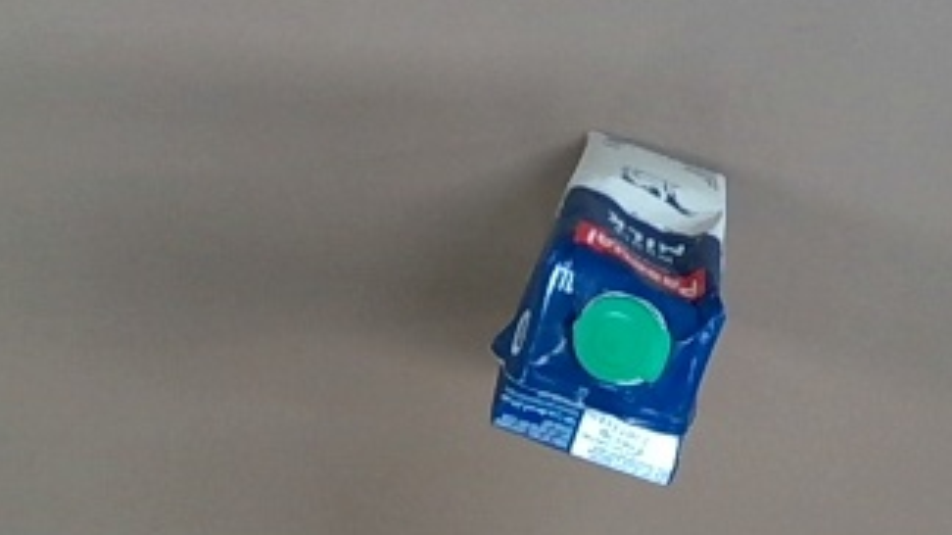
I'd like the distance from the camera to the milk at (612, 318). Answer: 40.6 cm
Looking at the milk at (612, 318), how wide is it? Answer: 7.1 cm
